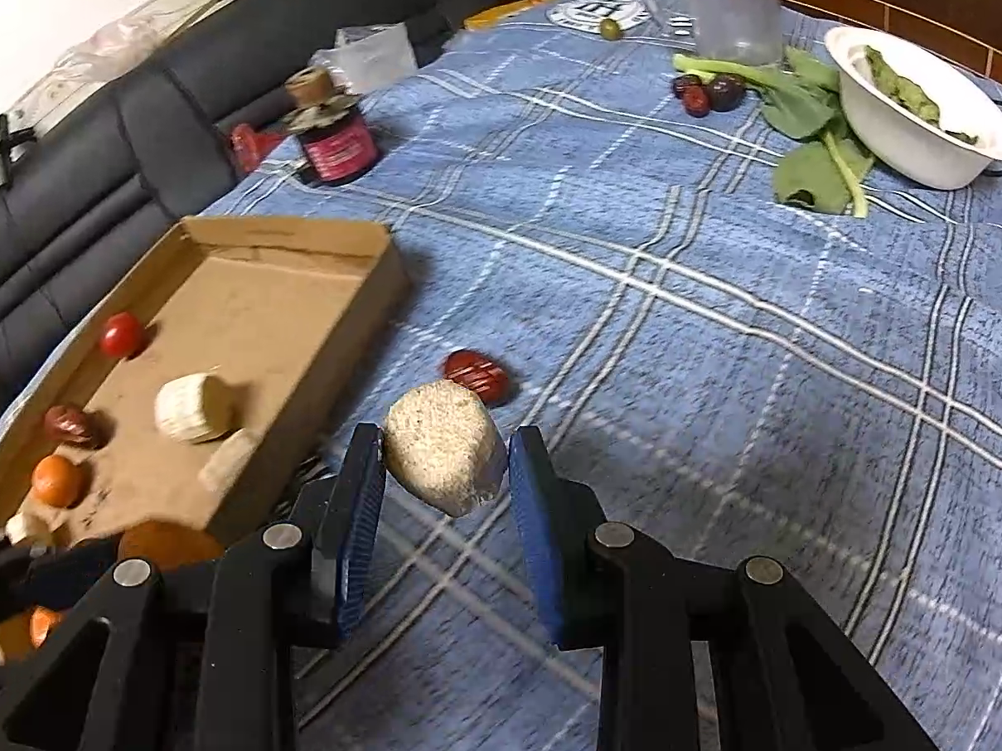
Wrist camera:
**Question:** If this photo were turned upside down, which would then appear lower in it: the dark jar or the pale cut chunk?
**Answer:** The dark jar.

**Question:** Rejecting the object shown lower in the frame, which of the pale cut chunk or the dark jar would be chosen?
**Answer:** The dark jar.

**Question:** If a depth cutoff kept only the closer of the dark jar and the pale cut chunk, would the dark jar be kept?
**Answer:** No.

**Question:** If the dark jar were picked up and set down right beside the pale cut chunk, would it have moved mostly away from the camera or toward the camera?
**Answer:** Toward the camera.

